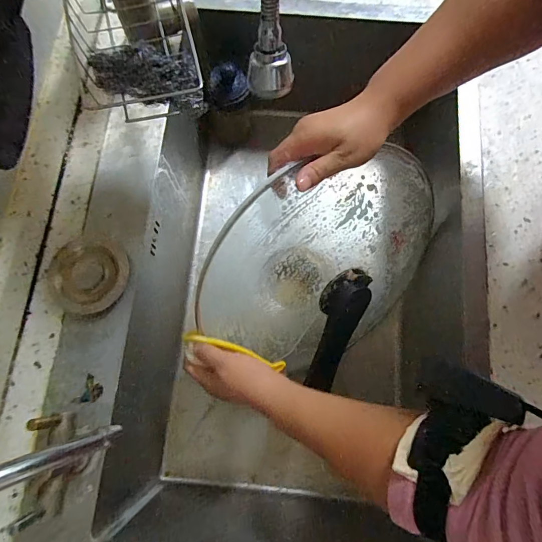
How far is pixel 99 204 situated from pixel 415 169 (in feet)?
1.17

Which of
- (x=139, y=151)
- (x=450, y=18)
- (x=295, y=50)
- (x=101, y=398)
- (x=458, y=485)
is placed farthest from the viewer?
(x=295, y=50)

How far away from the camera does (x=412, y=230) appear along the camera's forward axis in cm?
47.4

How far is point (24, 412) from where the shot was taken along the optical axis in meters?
0.40

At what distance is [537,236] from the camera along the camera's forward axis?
1.464ft

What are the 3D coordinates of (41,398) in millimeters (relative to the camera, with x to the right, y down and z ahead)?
(-234, 130, 406)

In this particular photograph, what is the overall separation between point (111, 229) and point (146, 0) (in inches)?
9.54

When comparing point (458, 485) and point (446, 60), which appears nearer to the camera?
point (458, 485)

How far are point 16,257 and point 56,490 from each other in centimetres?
22.7

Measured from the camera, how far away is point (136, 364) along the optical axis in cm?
57.3

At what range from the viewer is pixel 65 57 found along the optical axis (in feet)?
1.50

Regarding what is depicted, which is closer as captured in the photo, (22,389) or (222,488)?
(22,389)

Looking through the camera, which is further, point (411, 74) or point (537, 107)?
point (537, 107)

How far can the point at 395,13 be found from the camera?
1.697 ft

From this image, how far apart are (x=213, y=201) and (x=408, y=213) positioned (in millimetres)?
326

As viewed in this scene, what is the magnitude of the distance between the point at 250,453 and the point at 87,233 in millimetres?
368

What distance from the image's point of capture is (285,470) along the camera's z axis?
1.963 ft

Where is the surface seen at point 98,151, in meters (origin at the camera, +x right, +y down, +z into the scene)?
(-0.206, -0.143, 0.477)

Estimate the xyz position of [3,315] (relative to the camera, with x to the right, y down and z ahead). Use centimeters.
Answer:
(-26.3, 4.4, 39.2)

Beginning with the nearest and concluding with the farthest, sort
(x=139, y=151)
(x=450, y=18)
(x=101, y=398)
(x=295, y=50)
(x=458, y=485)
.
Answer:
(x=458, y=485), (x=450, y=18), (x=101, y=398), (x=139, y=151), (x=295, y=50)

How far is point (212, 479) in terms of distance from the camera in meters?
0.55

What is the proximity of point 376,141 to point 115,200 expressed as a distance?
294 millimetres

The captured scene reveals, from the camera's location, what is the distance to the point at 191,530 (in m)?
0.44
